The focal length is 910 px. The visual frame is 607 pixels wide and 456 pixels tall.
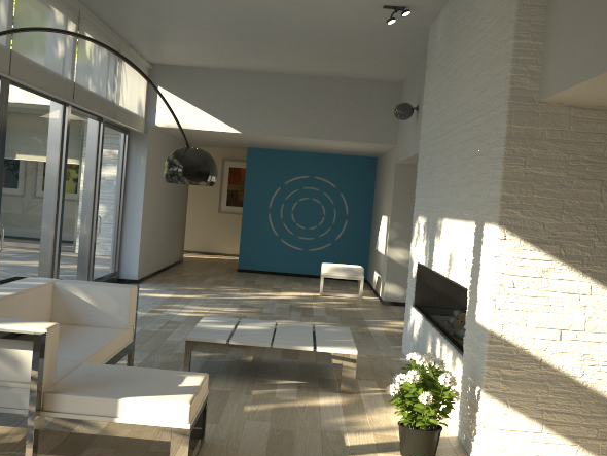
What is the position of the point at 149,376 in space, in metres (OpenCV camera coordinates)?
(-0.79, 0.76, 4.67)

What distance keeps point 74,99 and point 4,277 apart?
7.20ft

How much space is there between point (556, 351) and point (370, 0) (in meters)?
3.86

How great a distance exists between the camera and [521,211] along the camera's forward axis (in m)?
4.87

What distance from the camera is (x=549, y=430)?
4898mm

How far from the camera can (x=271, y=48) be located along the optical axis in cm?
1051

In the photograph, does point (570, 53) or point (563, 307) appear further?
point (563, 307)

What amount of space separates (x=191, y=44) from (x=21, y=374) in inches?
279

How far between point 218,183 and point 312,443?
15063 mm

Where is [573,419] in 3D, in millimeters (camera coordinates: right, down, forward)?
(1434, 1017, 4897)

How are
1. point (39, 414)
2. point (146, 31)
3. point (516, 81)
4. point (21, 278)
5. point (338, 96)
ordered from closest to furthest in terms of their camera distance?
point (39, 414), point (516, 81), point (21, 278), point (146, 31), point (338, 96)

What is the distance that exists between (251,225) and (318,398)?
32.6ft

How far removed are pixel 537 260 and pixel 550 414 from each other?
82 cm

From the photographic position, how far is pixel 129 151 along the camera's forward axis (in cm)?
1256

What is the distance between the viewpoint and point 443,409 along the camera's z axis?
484 centimetres

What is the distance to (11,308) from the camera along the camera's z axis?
17.2 ft

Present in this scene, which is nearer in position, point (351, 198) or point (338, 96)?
point (338, 96)

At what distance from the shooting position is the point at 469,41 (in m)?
6.22

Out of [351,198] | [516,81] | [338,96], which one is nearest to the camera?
[516,81]

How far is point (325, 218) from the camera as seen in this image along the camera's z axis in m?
16.0

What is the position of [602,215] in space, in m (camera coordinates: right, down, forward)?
(1.58, -0.07, 4.86)

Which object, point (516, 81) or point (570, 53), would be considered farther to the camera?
point (516, 81)

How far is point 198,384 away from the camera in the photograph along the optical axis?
457 cm
